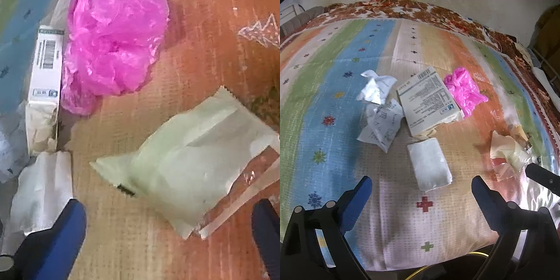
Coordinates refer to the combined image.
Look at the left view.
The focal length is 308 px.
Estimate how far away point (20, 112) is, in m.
0.291
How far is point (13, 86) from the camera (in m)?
0.352
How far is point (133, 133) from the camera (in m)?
0.234
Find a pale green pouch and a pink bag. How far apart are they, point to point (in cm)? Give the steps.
Pale green pouch: at (200, 156), depth ≈ 13.7 cm
Pink bag: at (116, 42), depth ≈ 22.3 cm
Offset across the image ≈ 9.4 cm
Depth offset = 22.3 − 13.7 = 8.6 cm
Total distance = √(offset across the image² + depth offset²) = √(9.4² + 8.6²) = 12.7 cm
